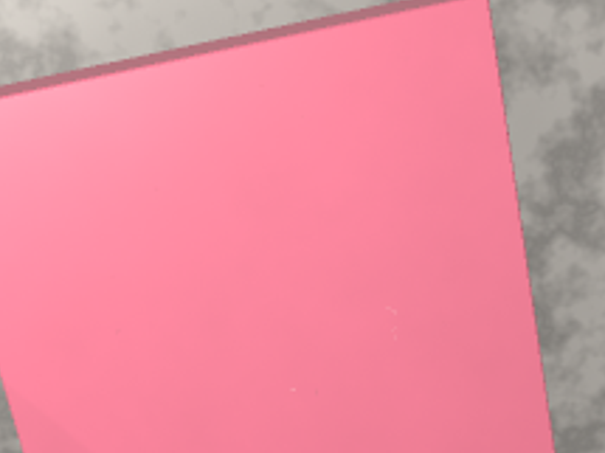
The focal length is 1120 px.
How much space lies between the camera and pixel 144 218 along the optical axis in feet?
1.416

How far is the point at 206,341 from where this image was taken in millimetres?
447

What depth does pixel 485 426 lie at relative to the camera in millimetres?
465

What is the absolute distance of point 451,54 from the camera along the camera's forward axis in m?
0.421

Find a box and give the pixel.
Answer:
(257, 279)

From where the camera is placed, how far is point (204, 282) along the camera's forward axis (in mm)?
440
